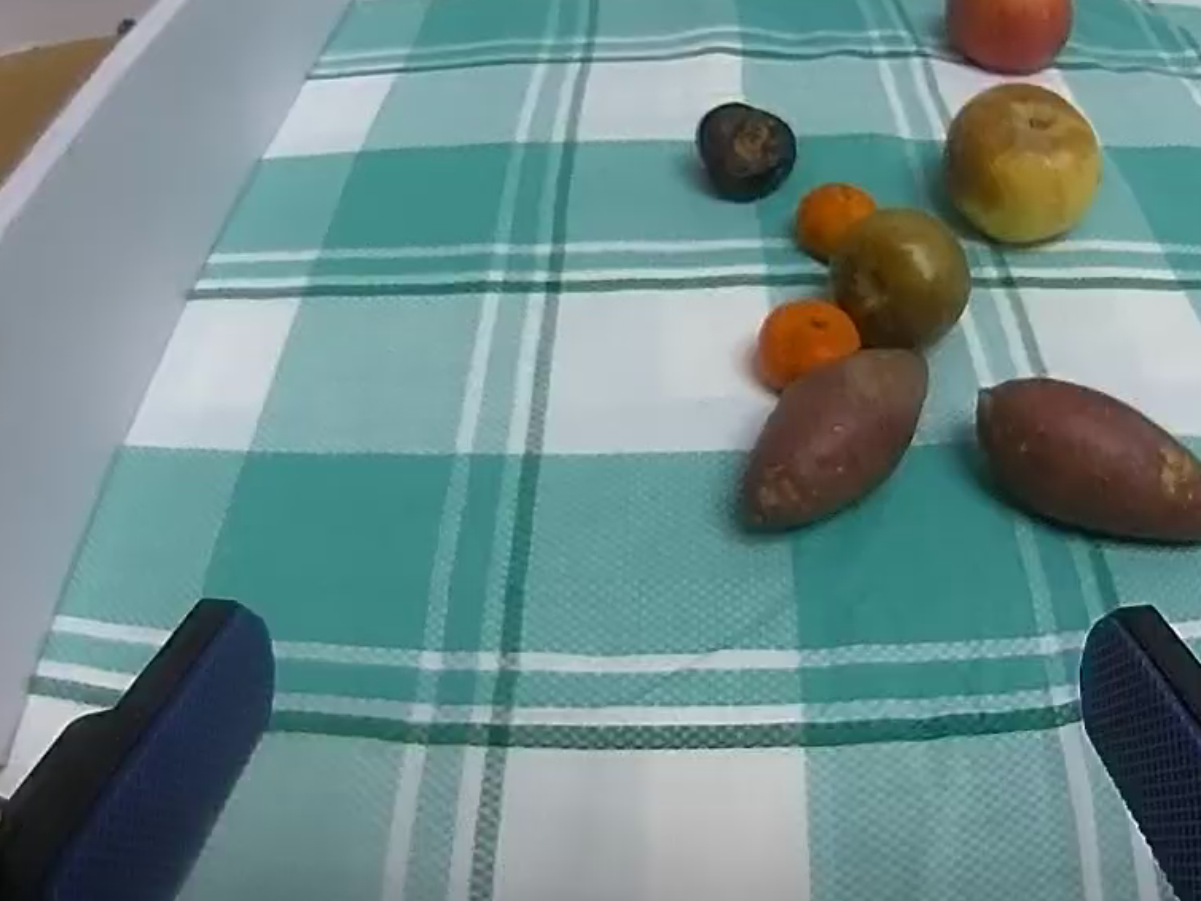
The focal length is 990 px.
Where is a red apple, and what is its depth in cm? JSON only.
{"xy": [1007, 10], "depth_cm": 45.0}
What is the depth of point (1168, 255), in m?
0.370
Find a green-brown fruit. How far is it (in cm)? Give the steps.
Position in the image: (900, 277)
Edge pixels: (863, 218), (942, 339)
Span in the image = √((942 - 863)² + (339 - 218)²) = 145 px
Physical span ≈ 4.8 cm
Depth = focal length × physical span / span in the image = 990 × 4.8 / 145 = 32.8 cm
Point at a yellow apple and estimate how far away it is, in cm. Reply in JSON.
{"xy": [1023, 161], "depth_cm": 34.6}
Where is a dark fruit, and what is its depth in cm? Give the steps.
Position in the image: (744, 150)
Edge pixels: (739, 102), (753, 200)
Span in the image = √((753 - 739)² + (200 - 102)²) = 99 px
Physical span ≈ 4.1 cm
Depth = focal length × physical span / span in the image = 990 × 4.1 / 99 = 41.0 cm
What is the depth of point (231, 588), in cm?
27.2
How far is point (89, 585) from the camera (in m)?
0.270
